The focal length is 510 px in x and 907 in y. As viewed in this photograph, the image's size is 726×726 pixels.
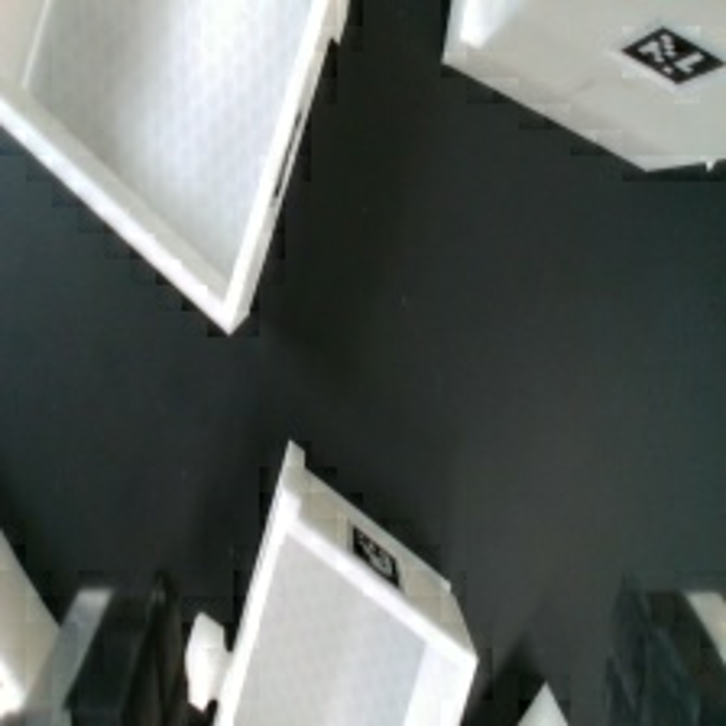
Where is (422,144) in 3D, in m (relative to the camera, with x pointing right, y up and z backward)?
(0.024, 0.052, -0.224)

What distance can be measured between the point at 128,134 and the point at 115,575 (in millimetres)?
106

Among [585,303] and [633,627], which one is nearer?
[633,627]

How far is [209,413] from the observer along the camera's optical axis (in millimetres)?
223

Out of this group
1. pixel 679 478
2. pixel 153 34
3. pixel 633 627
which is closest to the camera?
pixel 633 627

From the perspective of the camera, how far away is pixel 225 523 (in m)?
0.227

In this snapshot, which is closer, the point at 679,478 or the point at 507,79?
the point at 507,79

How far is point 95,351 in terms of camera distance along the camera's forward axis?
0.216 metres

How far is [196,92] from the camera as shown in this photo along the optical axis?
0.691 feet

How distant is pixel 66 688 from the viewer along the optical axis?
6.7 centimetres

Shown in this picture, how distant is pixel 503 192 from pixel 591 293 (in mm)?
49

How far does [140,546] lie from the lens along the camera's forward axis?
22.4 centimetres

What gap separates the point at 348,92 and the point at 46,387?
14.5cm

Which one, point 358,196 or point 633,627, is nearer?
point 633,627

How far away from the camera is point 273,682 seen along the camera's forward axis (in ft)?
0.759

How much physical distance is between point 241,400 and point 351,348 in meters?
0.050

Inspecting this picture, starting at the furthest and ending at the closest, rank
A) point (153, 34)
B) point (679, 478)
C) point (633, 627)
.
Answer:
point (679, 478) → point (153, 34) → point (633, 627)

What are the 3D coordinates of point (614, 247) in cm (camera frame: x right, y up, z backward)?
(11.3, 2.8, -23.6)

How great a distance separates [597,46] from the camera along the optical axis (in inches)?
6.11

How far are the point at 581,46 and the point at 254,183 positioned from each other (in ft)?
0.419

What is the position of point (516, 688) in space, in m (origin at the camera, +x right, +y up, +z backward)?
(0.071, -0.090, -0.247)

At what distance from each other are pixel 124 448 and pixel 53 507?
3.3 centimetres

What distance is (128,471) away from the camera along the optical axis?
221 millimetres
